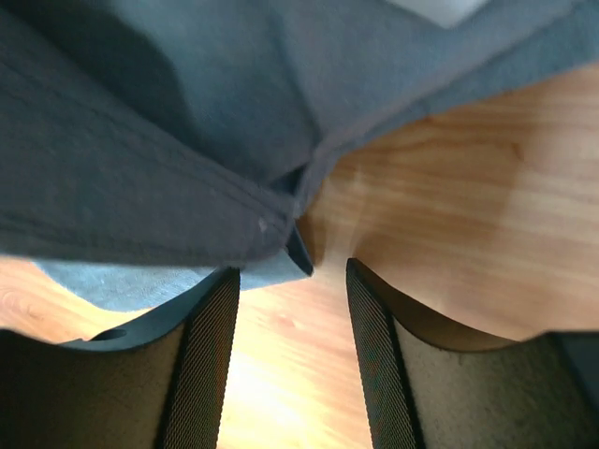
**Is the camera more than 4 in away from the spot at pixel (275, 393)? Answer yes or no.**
yes

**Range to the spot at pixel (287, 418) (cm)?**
Estimated at 20.2 cm.

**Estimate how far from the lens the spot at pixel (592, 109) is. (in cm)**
It's 9.8 cm away.

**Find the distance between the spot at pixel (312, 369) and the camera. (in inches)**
It's about 7.1 in away.

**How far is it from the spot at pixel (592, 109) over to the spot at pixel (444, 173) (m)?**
About 0.041 m.

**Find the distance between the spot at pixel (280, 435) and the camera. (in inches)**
Looks like 8.3 in.

